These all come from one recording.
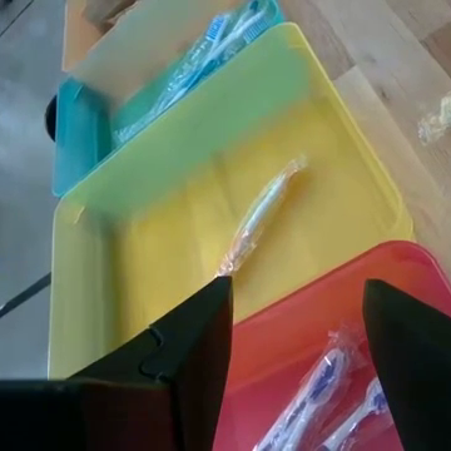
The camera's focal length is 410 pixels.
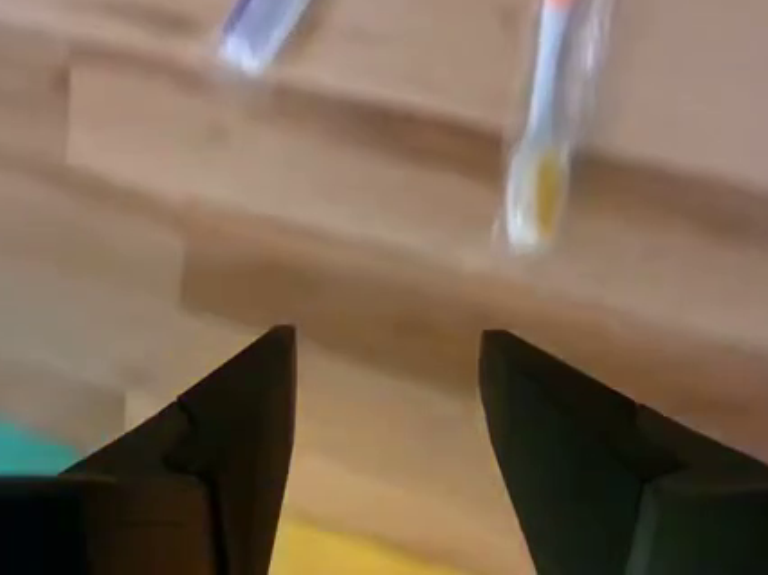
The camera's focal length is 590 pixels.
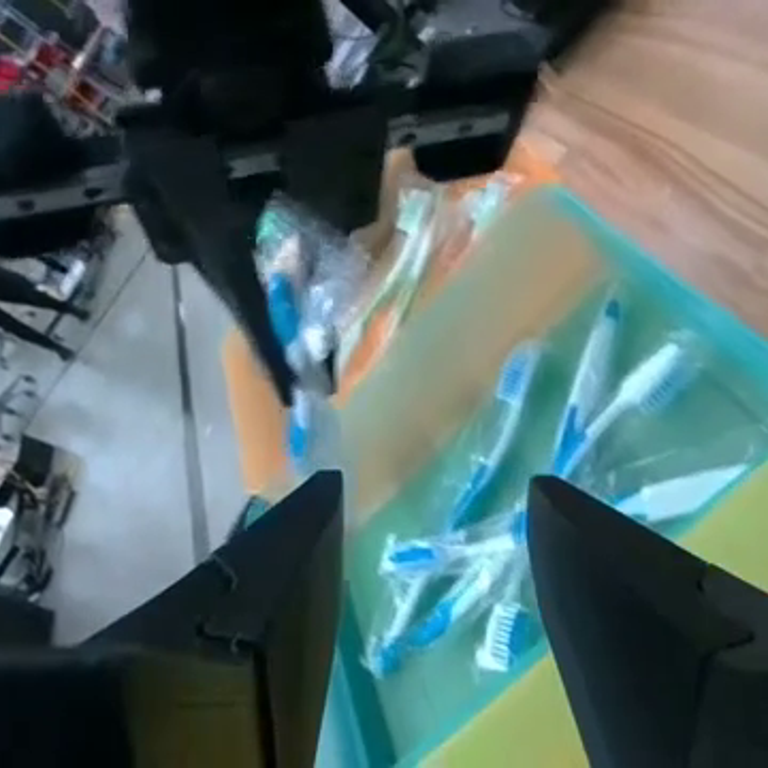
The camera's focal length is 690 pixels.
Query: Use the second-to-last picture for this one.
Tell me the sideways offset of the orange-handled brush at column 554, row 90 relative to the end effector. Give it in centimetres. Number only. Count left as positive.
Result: -4.5
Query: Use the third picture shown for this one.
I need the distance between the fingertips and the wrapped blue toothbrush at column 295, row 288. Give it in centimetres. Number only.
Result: 10.8
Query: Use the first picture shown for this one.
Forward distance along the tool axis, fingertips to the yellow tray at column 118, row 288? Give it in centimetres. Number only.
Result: 22.5
